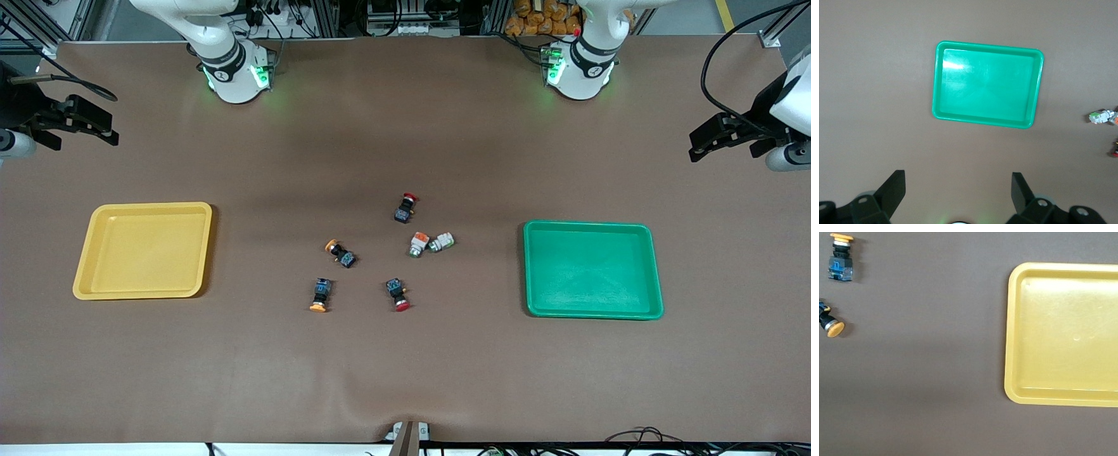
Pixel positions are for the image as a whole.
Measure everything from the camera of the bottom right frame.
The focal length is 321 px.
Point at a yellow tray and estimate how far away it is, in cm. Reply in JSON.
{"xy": [1090, 338], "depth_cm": 61.7}
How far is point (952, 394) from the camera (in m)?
0.656
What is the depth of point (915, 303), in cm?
61.7
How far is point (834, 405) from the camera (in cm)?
67.3
